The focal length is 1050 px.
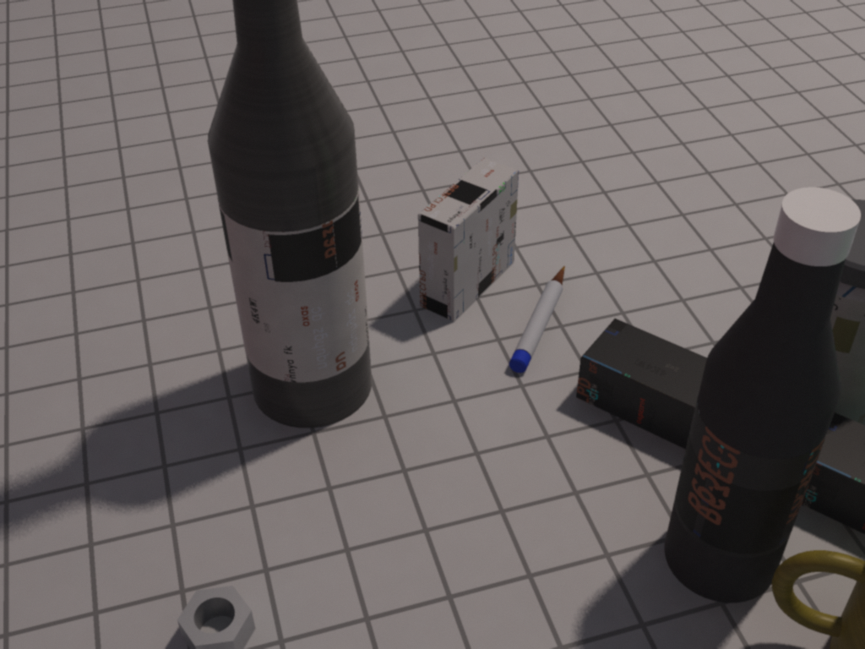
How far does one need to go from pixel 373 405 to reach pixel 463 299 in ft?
0.34

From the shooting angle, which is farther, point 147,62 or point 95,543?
point 147,62

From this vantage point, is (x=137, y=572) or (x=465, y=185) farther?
(x=465, y=185)

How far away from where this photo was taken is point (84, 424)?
0.65 meters

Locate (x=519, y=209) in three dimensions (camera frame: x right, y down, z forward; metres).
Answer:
(0.066, -0.089, 0.809)

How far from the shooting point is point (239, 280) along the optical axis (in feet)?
1.91

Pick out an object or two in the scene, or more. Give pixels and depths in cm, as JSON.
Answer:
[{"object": "bottle", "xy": [764, 409], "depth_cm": 45.7}, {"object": "box", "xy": [467, 237], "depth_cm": 68.2}]

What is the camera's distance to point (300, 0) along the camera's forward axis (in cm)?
108.0

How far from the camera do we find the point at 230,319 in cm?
71.8

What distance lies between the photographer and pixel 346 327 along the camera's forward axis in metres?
0.60

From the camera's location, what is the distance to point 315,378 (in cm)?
61.6

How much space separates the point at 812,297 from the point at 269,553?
316 mm

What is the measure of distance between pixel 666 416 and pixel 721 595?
0.376 ft

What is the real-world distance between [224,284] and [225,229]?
18.3 centimetres

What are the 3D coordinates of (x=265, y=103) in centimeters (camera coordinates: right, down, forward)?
(-8.0, -10.6, 50.8)

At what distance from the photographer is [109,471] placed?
0.62 m

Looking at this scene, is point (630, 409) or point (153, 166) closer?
point (630, 409)

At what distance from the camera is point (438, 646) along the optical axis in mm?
533
